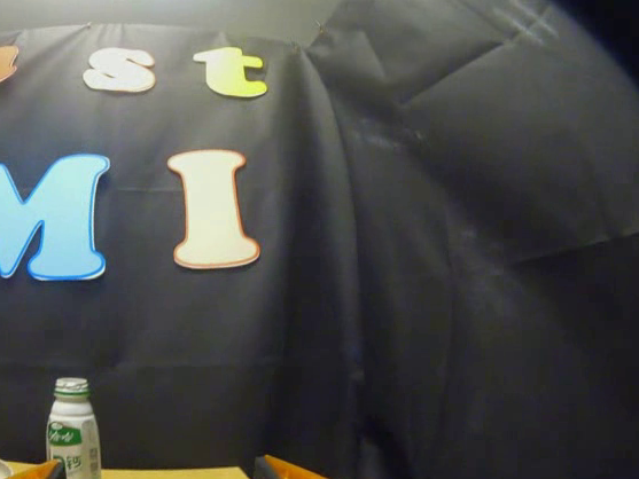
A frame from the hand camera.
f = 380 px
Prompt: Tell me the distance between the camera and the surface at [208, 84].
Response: 887 mm

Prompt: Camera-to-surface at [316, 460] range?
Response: 603 mm

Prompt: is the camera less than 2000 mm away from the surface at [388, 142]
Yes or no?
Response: yes

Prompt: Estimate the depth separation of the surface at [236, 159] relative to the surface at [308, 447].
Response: 194 mm

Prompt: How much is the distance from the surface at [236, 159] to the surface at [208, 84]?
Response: 295 mm

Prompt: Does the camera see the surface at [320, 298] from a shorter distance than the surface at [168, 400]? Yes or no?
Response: no

